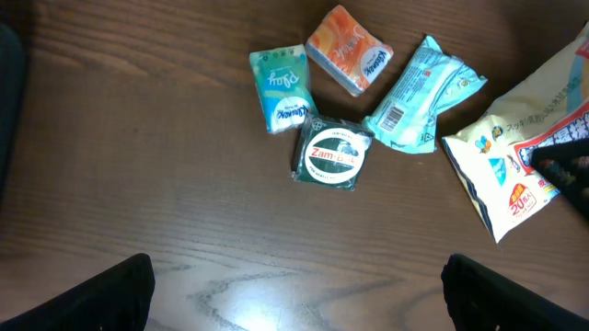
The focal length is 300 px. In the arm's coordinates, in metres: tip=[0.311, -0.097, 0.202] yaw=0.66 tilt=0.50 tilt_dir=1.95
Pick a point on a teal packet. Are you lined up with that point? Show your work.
Teal packet: at (438, 82)
Where the gripper would land: (264, 202)
Offset right in the image ≈ 0.164 m
Offset up in the image ≈ 0.122 m
Image right, in the arm's axes = (cos(yaw), sin(yaw)) = (cos(0.66), sin(0.66)) = (0.790, 0.613)
Image up, in the arm's axes = (-sin(yaw), cos(yaw)) = (-0.613, 0.790)
Move = offset right · image right + offset up · image up = 0.164 · (0.790, 0.613) + 0.122 · (-0.613, 0.790) = (0.055, 0.197) m
New position = tip + move = (0.311, -0.097) + (0.055, 0.197) = (0.366, 0.100) m
Distance to move = √(0.055² + 0.197²) = 0.205 m
Lined up (within 0.02 m)? 0.205 ≥ 0.02, so no
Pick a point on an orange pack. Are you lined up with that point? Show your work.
Orange pack: at (352, 55)
Where the gripper would land: (264, 202)
Offset right in the image ≈ 0.080 m
Offset up in the image ≈ 0.144 m
Image right, in the arm's axes = (cos(yaw), sin(yaw)) = (cos(0.66), sin(0.66)) = (0.790, 0.613)
Image up, in the arm's axes = (-sin(yaw), cos(yaw)) = (-0.613, 0.790)
Move = offset right · image right + offset up · image up = 0.080 · (0.790, 0.613) + 0.144 · (-0.613, 0.790) = (-0.025, 0.163) m
New position = tip + move = (0.311, -0.097) + (-0.025, 0.163) = (0.286, 0.066) m
Distance to move = √((-0.025)² + 0.163²) = 0.165 m
Lined up (within 0.02 m)? 0.165 ≥ 0.02, so no
